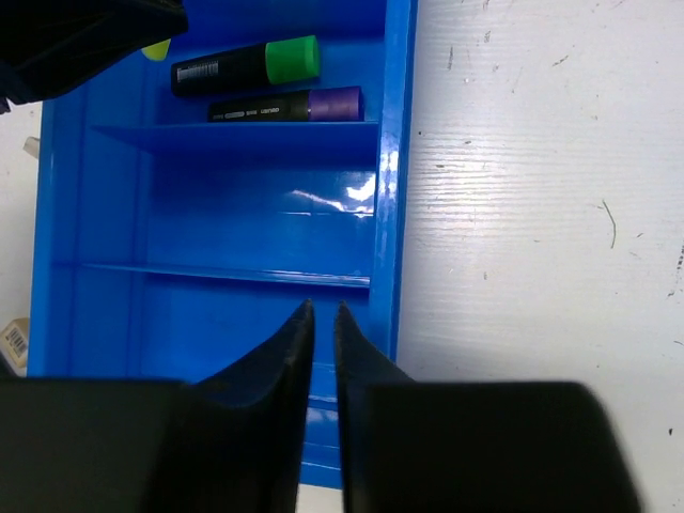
Would moving the gripper 5 cm in its pointing direction leave it still before the blue tray located at (x=186, y=230)?
1. Yes
2. No
1. Yes
How far to the side of the end effector does the green cap located at (x=293, y=59) lie?
1. right by 2.6 cm
2. left by 2.6 cm
2. left by 2.6 cm
how much do we shift the wrist sideways to center the fingers on the blue tray located at (x=186, y=230)
1. left by 10.4 cm
2. right by 10.4 cm
1. left by 10.4 cm
If the end effector travels 34 cm straight along where it's pointed, does it stop short of the green cap located at (x=293, y=59)?
1. No
2. Yes
1. No
